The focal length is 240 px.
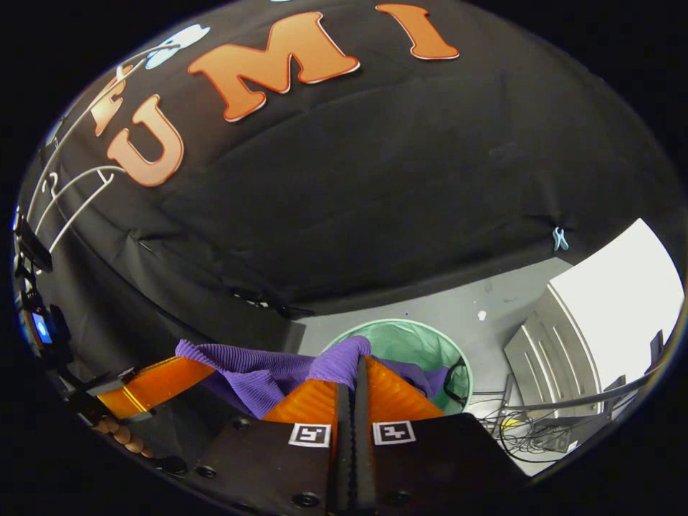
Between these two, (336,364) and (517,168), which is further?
(517,168)

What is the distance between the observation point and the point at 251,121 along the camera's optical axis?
44.6 cm

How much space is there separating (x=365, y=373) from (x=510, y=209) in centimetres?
98.1

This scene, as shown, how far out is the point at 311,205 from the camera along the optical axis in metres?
0.700

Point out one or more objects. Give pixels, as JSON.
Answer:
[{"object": "white panel", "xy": [618, 287]}]

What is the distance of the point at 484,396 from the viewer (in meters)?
0.643

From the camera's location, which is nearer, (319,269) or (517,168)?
(517,168)

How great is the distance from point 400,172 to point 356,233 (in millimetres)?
295

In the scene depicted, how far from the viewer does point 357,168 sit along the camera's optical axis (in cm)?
61.1

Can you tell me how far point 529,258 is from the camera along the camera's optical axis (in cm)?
96.8

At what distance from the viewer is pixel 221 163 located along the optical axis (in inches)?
20.95

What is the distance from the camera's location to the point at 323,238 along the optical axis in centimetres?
82.5

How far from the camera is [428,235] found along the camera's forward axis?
853 millimetres

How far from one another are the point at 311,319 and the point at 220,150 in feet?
3.811

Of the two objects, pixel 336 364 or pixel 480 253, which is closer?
pixel 336 364

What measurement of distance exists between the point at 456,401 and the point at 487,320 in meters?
0.738

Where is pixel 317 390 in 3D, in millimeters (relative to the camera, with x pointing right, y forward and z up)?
(-14, 98, -76)

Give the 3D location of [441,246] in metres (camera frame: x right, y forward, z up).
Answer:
(0.409, 0.908, 0.058)
